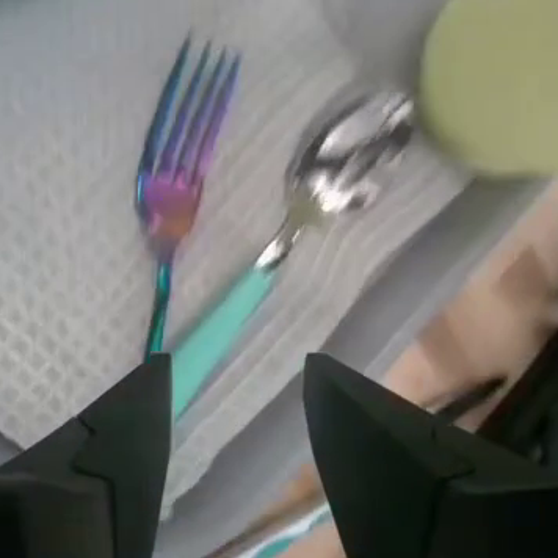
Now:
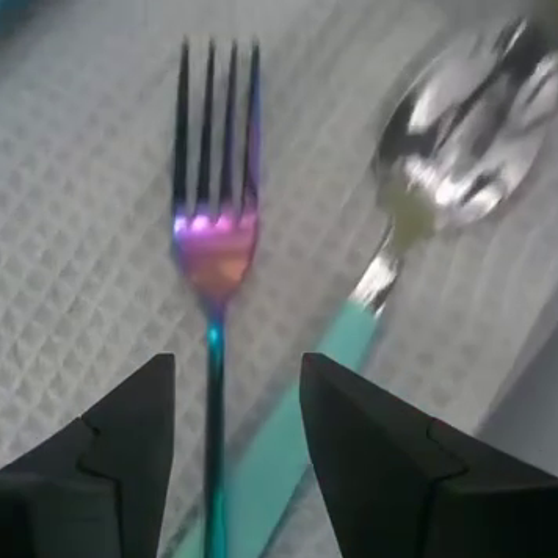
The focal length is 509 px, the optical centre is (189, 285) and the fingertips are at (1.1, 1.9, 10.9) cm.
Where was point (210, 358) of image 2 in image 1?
[155, 292]
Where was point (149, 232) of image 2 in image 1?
[121, 184]
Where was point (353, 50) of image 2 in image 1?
[293, 77]
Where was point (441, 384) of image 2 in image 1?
[299, 330]
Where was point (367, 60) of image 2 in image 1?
[300, 88]
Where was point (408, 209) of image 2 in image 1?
[303, 206]
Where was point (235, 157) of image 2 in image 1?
[196, 140]
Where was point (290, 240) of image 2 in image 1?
[223, 212]
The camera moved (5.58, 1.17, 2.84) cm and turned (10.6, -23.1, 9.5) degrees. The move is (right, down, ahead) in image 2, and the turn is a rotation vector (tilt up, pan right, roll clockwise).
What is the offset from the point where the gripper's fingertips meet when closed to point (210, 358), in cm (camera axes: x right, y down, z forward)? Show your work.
In image 1: (155, 292)
Lens distortion: small
With the camera's turn undone = (155, 292) rotated by (-10.6, 23.1, -9.5) degrees = (378, 379)
Shift in x = 378 − 210 = 168 px
Pixels from centre = 378 − 189 = 189 px
Depth = (focal length × move right − pixels from centre × move ahead) ÷ shift = (509 × 5.58 − 189 × 2.84) ÷ 168 = (2840.22 − 536.76) ÷ 168 = 2303.46 ÷ 168 = 13.7 cm
Right of the camera = (x − centre x) × depth ÷ focal length = (210 − 189) × 13.7 ÷ 509 = 0.6 cm
Down from the camera = (y − centre y) × depth ÷ focal length = (358 − 285) × 13.7 ÷ 509 = 2.0 cm
Offset = (right, down, depth) − fingertips = (0.6, 2.0, 13.7) − (1.1, 1.9, 10.9) = (-0.5, 0.1, 2.8) cm
Is that point where the fingertips would close? no
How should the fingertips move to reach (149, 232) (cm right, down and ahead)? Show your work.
In image 1: (121, 184)
Lens distortion: small
With the camera's turn undone = (121, 184) rotated by (-10.6, 23.1, -9.5) degrees = (321, 274)
Shift in x = 321 − 149 = 172 px
Pixels from centre = 321 − 189 = 132 px
Depth = (focal length × move right − pixels from centre × move ahead) ÷ shift = (509 × 5.58 − 132 × 2.84) ÷ 172 = (2840.22 − 374.88) ÷ 172 = 2465.34 ÷ 172 = 14.3 cm
Right of the camera = (x − centre x) × depth ÷ focal length = (149 − 189) × 14.3 ÷ 509 = -1.1 cm
Down from the camera = (y − centre y) × depth ÷ focal length = (232 − 285) × 14.3 ÷ 509 = -1.5 cm
Offset = (right, down, depth) − fingertips = (-1.1, -1.5, 14.3) − (1.1, 1.9, 10.9) = (-2.2, -3.4, 3.4) cm
Is that point where the fingertips would close? no
